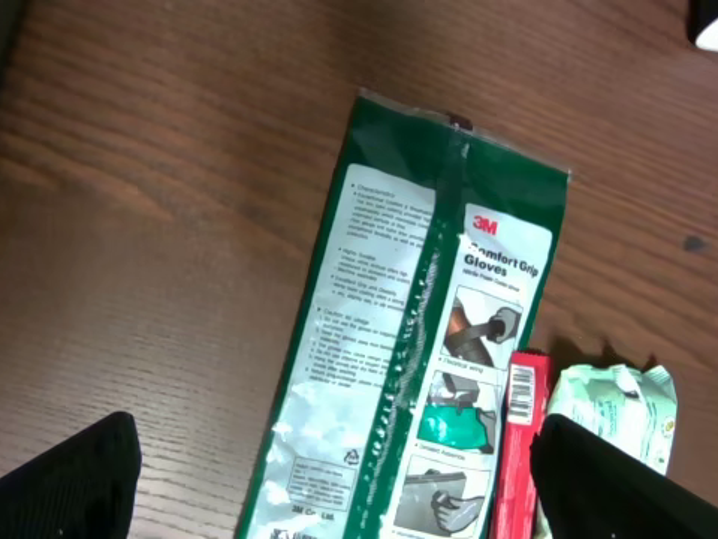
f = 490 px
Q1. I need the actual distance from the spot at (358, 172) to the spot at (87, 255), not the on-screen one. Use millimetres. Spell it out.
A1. one hundred forty-eight millimetres

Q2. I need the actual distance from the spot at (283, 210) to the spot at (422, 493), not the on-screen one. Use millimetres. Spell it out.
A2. one hundred seventy-three millimetres

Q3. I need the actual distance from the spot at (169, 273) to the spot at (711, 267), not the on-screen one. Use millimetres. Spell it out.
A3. three hundred forty-one millimetres

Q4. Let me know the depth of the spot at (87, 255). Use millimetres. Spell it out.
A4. two hundred forty-one millimetres

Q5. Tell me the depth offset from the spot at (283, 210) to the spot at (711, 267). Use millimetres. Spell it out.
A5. sixty-seven millimetres

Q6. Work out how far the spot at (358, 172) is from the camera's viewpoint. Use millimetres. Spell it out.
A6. two hundred sixty-five millimetres

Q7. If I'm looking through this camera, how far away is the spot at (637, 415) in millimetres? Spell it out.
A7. two hundred ninety-one millimetres

